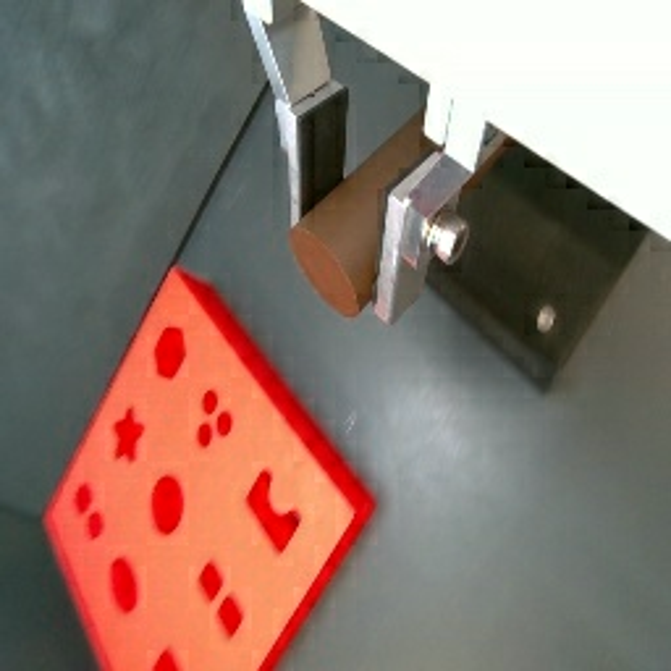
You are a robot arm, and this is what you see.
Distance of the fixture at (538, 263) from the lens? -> approx. 28.2 cm
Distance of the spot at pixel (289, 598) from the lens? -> approx. 28.2 cm
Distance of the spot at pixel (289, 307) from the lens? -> approx. 36.9 cm
